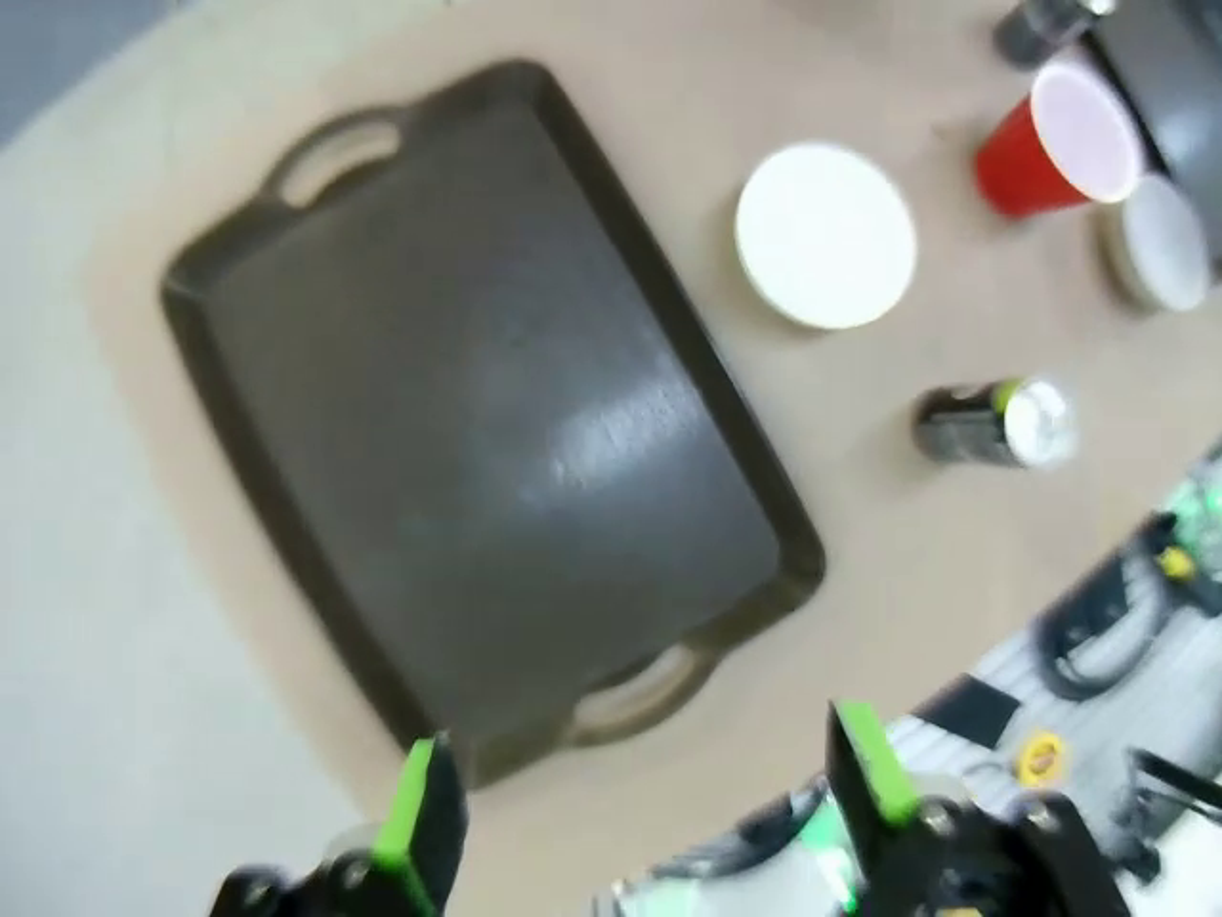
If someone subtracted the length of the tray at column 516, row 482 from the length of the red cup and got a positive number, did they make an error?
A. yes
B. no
A.
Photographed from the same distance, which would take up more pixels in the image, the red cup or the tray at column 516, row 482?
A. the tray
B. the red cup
A.
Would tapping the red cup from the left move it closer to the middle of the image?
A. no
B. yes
A.
